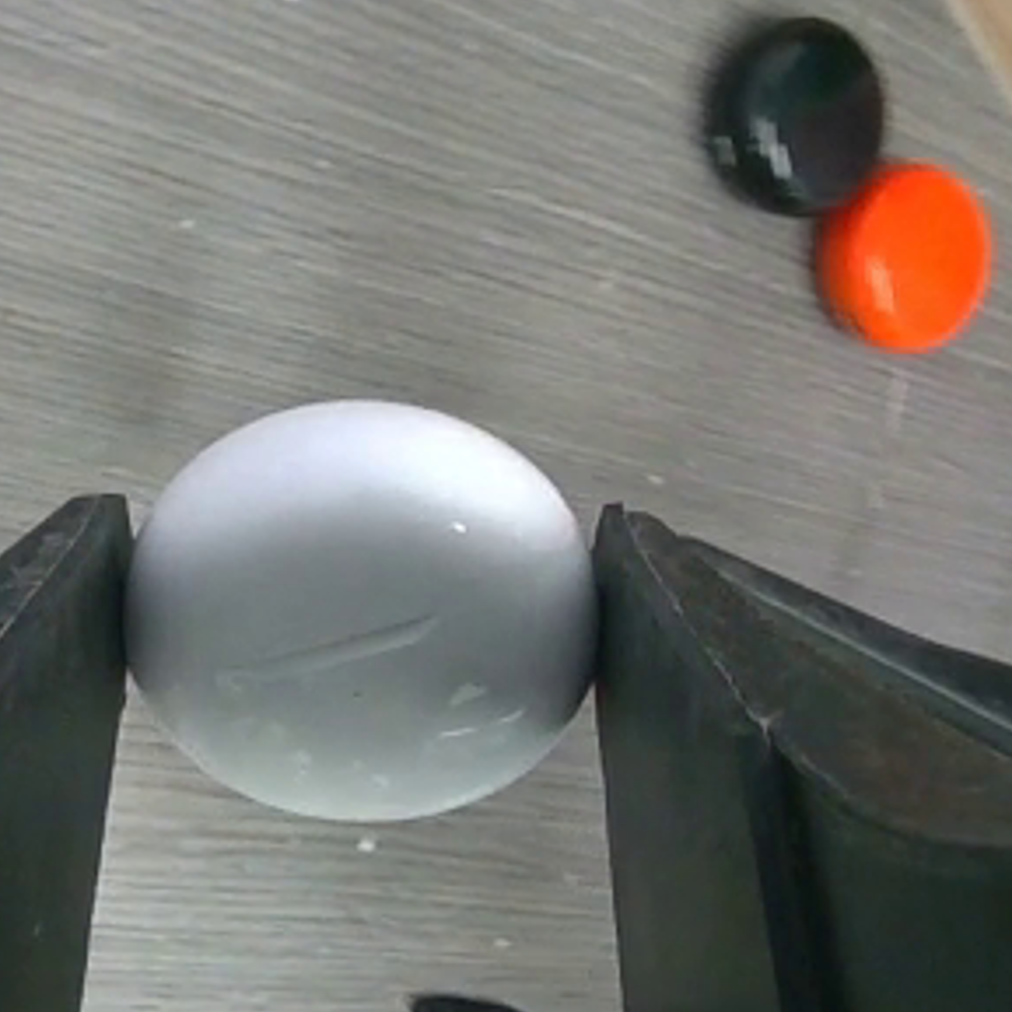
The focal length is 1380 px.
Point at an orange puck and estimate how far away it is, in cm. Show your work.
Pixel: (908, 243)
Edge pixels: (846, 323), (972, 196)
Size in pixels = √((972 − 846)² + (323 − 196)²) = 179 px
Actual size ≈ 4.8 cm
Depth = focal length × actual size / size in pixels = 1380 × 4.8 / 179 = 37.0 cm
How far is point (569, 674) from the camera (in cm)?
13.9
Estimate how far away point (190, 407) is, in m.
0.284
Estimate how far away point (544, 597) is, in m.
0.136
